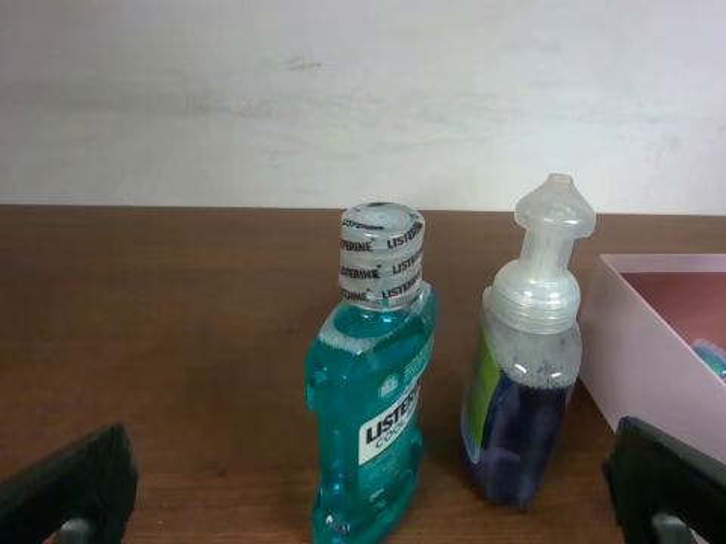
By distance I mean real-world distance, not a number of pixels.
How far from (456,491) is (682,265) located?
0.226m

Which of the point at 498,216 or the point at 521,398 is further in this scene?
the point at 498,216

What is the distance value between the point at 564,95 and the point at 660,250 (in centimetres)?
21.1

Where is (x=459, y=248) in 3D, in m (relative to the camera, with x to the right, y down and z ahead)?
(0.106, -0.026, 0.542)

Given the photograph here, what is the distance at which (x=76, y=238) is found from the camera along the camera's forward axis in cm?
54.1

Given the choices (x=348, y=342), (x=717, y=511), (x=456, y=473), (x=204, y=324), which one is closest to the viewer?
(x=717, y=511)

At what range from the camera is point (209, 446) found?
302 mm

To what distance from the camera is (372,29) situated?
1.743 feet

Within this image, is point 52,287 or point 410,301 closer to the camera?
point 410,301

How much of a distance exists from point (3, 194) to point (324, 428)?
24.20 inches

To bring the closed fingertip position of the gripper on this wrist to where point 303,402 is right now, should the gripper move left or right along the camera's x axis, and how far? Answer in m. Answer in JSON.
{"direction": "left", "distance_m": 0.042}

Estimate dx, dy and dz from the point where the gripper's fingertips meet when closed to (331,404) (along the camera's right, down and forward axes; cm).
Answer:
(-1.3, 1.6, 9.0)

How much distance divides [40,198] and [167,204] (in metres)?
0.154

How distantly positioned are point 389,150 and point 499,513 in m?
0.436

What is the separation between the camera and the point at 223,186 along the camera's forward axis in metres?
0.614

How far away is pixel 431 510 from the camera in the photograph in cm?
26.8

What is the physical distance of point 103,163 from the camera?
1.954 ft

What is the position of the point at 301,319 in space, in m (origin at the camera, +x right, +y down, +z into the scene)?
(-0.052, 0.041, 0.420)

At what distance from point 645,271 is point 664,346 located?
3.42 inches

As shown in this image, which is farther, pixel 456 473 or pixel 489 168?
pixel 489 168

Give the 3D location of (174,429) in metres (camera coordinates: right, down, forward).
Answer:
(-0.119, 0.100, 0.313)

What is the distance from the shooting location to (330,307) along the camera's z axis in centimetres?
43.7

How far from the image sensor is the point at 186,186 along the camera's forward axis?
613 mm

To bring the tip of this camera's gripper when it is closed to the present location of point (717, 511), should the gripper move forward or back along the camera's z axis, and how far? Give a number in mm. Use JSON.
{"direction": "back", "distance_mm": 30}

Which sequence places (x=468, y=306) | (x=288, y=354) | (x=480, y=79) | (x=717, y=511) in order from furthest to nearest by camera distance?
(x=480, y=79)
(x=468, y=306)
(x=288, y=354)
(x=717, y=511)

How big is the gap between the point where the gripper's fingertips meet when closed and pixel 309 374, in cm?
9.6

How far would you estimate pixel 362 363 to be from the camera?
0.180 meters
